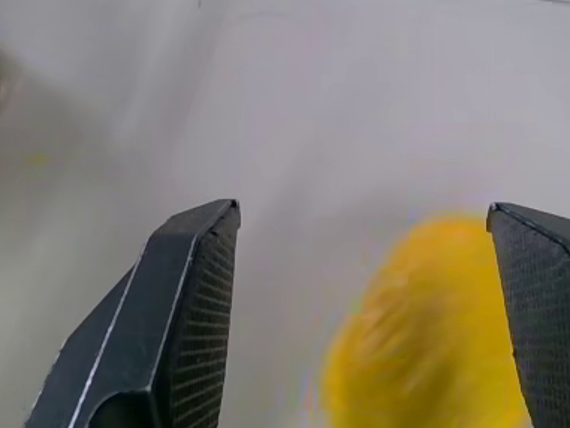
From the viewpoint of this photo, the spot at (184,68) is 9.2 inches away.
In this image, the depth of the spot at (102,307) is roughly 2.7 inches.
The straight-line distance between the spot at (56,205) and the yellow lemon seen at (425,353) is 5.7 inches.
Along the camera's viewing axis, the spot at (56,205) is 8.3 inches out.
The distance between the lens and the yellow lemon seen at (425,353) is 4.7 inches.
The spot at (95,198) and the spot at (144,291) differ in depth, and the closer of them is the spot at (144,291).
